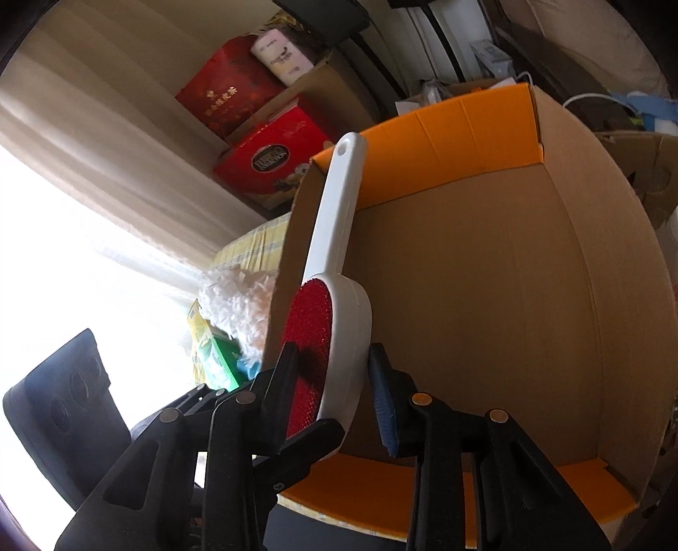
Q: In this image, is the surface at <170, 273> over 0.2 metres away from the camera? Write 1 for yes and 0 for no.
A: 1
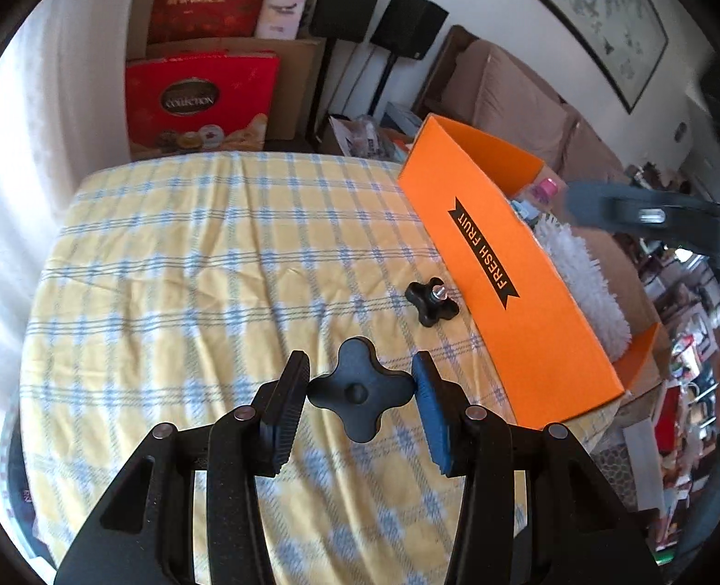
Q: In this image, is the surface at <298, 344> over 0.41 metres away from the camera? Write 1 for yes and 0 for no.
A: 0
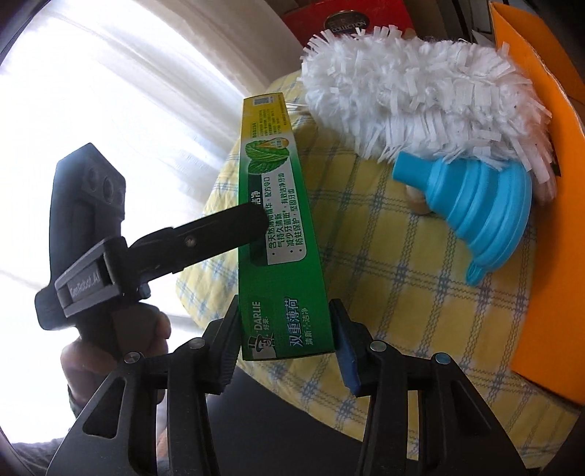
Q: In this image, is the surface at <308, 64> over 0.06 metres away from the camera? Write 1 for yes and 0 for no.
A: 1
